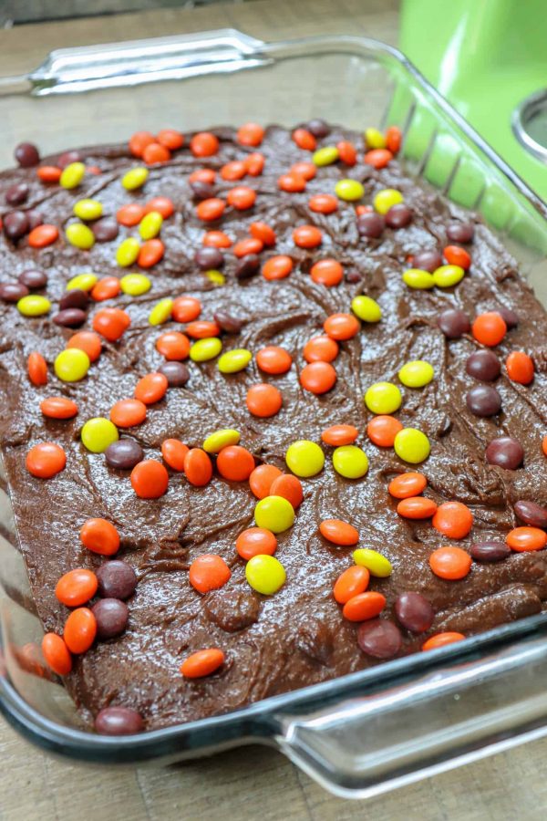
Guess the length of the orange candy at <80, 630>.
Roughly 15 millimeters
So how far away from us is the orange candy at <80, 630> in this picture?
Roughly 395 millimeters
